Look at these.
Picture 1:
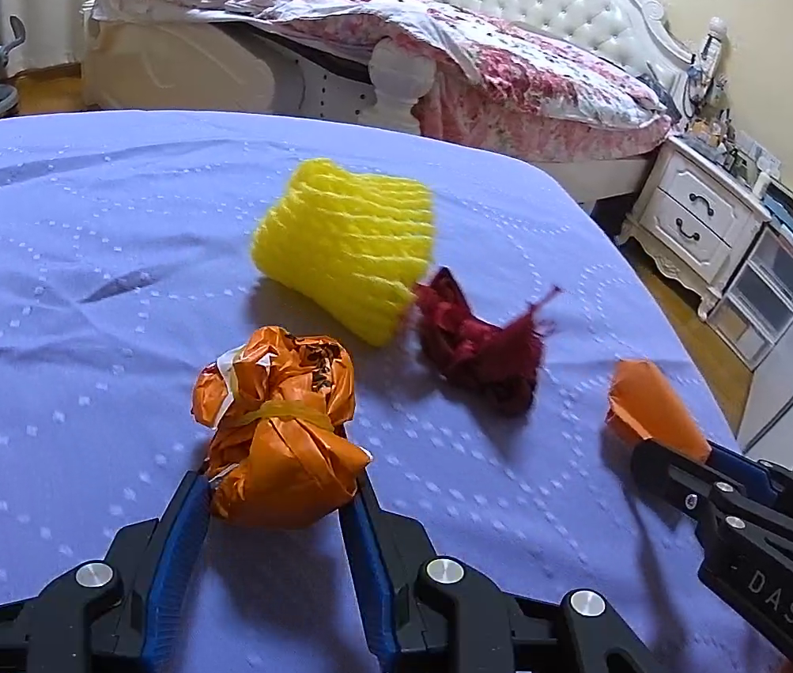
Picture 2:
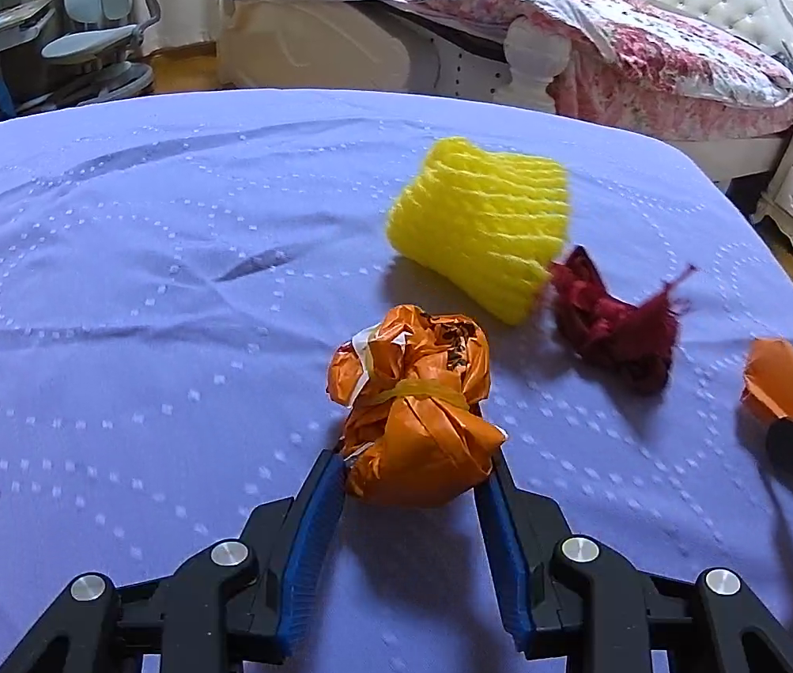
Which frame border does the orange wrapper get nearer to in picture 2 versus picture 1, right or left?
right
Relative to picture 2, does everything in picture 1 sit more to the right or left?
left
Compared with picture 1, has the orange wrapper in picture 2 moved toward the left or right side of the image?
right
